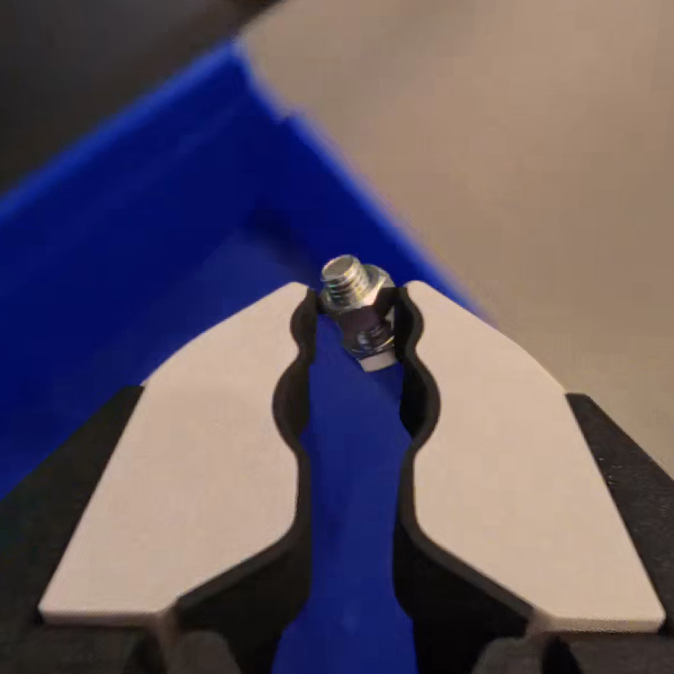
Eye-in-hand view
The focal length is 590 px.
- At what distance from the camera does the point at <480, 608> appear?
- around 6.7 centimeters
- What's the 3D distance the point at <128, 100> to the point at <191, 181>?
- around 11.0 centimeters
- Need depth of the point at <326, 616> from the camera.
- around 26.5 centimeters
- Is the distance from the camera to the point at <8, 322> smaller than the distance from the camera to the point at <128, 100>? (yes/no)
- yes
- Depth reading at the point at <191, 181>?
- around 24.6 centimeters
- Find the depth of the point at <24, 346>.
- around 26.2 centimeters
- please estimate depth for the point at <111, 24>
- around 32.9 centimeters
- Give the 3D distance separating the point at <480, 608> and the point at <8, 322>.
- around 23.3 centimeters
